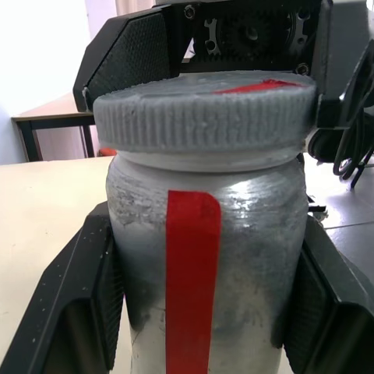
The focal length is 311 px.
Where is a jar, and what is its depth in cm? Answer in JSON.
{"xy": [206, 258], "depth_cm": 6.0}
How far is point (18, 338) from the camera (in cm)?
5.6
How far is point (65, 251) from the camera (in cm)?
7.0
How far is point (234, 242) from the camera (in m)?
0.058
